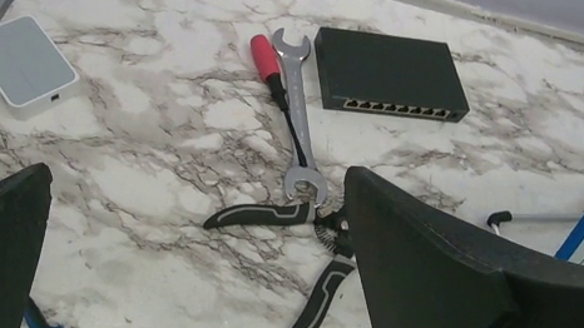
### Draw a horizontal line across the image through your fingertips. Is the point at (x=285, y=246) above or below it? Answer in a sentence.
In the image, the point at (x=285, y=246) is below the fingertips.

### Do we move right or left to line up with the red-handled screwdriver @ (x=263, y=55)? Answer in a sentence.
From the hand's current position, the red-handled screwdriver @ (x=263, y=55) is to the right.

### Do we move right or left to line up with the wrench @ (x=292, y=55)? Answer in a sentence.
From the hand's current position, the wrench @ (x=292, y=55) is to the right.

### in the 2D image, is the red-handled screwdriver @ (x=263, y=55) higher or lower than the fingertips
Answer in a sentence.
In the 2D image, the red-handled screwdriver @ (x=263, y=55) appears higher than the fingertips.

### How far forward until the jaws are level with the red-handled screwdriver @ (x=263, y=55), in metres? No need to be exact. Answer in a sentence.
Only counting the approach direction, the red-handled screwdriver @ (x=263, y=55) is forward of the fingertip plane by 0.31 metres.

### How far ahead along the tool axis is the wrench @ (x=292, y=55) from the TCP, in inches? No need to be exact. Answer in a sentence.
The wrench @ (x=292, y=55) lies ahead of the gripper tips, along the gripper axis, by 13 inches.

